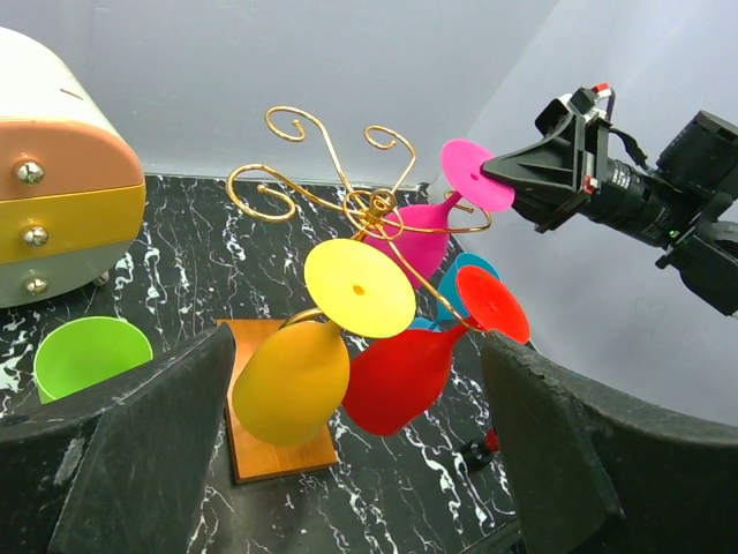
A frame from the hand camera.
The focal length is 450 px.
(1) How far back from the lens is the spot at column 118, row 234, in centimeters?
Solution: The camera is 51.3 cm from the spot at column 118, row 234.
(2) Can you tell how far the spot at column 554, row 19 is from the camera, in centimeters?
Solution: Estimated at 88.5 cm.
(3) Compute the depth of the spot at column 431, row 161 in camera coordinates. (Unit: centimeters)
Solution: I'd estimate 111.4 cm.
